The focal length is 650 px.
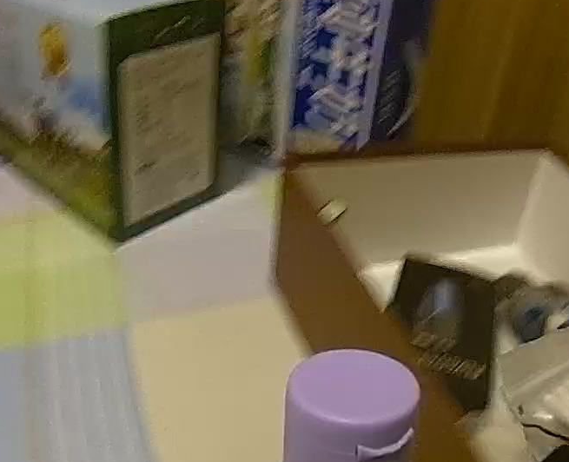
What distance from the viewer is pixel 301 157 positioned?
44.5 cm

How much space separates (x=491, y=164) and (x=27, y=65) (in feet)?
1.301

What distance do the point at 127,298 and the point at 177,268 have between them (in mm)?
51

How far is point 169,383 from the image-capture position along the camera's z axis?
0.416m

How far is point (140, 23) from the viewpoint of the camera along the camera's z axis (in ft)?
1.466

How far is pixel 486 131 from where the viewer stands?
870 mm

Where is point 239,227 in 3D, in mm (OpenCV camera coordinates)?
(-40, -4, 569)

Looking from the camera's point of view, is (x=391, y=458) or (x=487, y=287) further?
(x=487, y=287)

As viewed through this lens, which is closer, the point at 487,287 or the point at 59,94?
the point at 487,287

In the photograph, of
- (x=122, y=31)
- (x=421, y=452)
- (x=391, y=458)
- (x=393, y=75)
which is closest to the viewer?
(x=391, y=458)

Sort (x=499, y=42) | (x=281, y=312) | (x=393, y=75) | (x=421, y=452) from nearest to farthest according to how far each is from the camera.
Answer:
(x=421, y=452) → (x=281, y=312) → (x=393, y=75) → (x=499, y=42)

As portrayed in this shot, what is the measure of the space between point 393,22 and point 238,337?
0.932ft

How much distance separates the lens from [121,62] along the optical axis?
452mm

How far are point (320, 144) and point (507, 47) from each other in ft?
1.194

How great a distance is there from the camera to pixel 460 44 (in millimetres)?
771

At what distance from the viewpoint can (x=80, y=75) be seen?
467 mm

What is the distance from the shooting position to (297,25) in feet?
1.863

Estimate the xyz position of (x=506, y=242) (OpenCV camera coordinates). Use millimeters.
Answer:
(200, 7, 566)

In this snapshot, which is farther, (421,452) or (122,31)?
(122,31)

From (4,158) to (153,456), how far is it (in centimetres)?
39.7

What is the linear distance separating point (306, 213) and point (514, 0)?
537 mm

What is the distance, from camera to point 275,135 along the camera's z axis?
63.8 centimetres

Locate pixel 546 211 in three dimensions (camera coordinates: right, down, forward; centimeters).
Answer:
(22.3, -2.2, 52.5)
